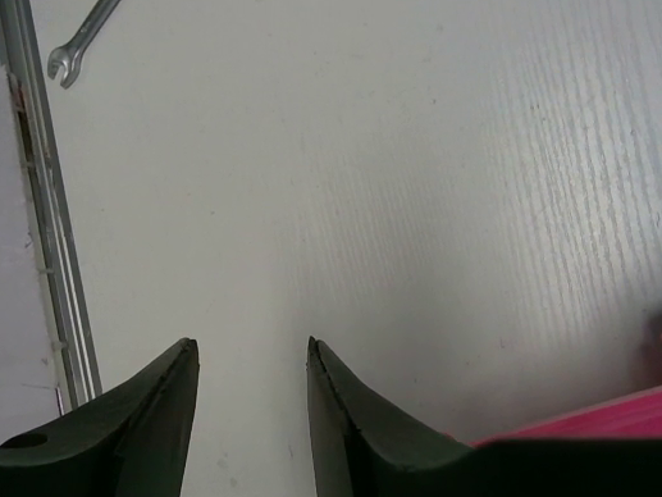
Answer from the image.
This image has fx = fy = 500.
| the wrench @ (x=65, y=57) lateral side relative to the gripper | left |
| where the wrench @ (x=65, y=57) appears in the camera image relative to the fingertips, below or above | above |
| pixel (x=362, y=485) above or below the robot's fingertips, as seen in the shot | below |
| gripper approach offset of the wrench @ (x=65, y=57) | 12.6 inches |
